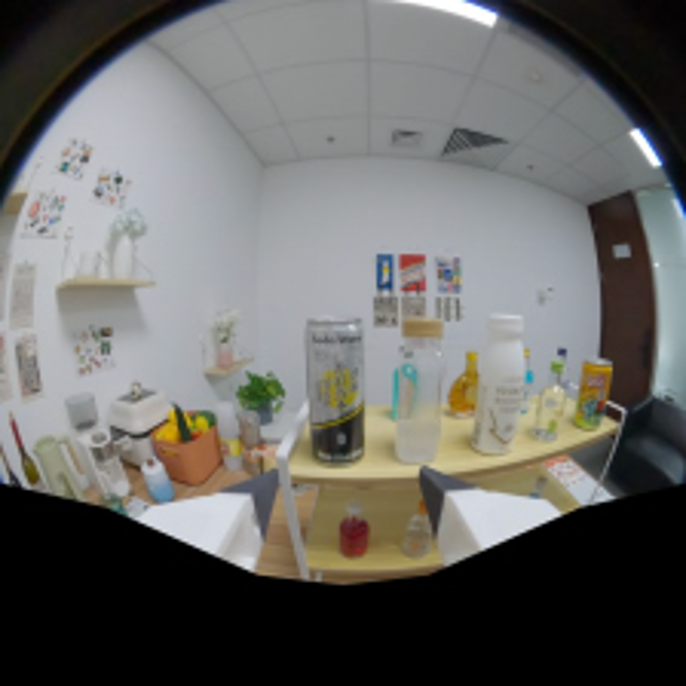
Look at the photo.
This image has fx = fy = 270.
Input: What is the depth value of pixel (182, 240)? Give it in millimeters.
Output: It's 1050 millimeters away.
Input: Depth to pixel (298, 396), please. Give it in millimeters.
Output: It's 2170 millimeters away.
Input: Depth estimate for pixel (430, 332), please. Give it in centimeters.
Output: Estimated at 23.0 centimeters.
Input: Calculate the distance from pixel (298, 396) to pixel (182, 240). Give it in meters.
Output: Estimated: 1.515 meters.
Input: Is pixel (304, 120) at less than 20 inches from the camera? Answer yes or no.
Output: No.
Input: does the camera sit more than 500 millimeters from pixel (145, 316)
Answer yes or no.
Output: Yes.
